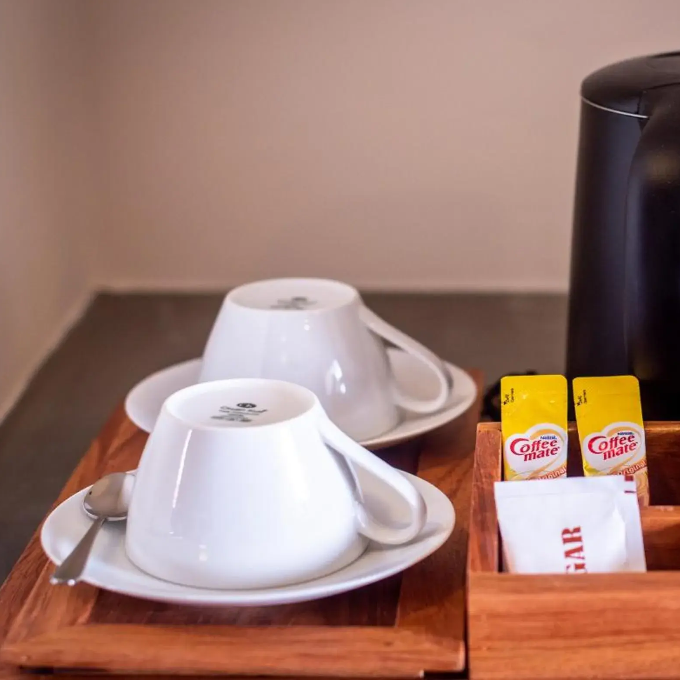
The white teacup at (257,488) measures 79 millimetres across.
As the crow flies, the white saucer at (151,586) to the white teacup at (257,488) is 55 millimetres.
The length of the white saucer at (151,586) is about 152 millimetres.
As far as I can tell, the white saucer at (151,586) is 729 millimetres from the camera.
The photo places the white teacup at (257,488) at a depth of 726 millimetres.
